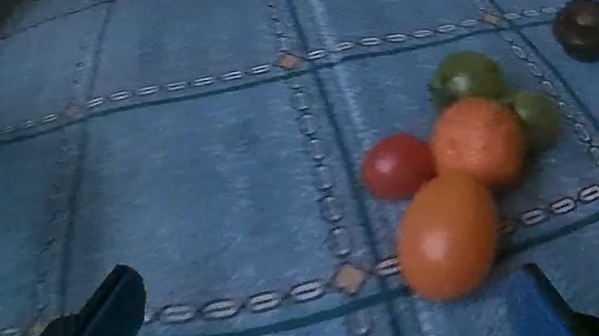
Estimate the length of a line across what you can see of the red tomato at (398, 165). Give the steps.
Physical size: about 3.0 cm
Edge pixels: (370, 193), (425, 140)
Apparent size = sqrt((425 - 370)^2 + (193 - 140)^2) = 76 px
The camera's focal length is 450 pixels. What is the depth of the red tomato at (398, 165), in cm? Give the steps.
Distance from the camera = focal length * physical size / apparent size = 450 * 3.0 / 76 = 17.8 cm
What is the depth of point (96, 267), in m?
0.16
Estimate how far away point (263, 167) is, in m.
0.20
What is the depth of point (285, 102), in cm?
22.4
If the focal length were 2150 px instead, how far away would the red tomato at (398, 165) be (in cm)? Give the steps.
Distance from the camera = focal length * physical size / apparent size = 2150 * 3.0 / 76 = 84.9 cm
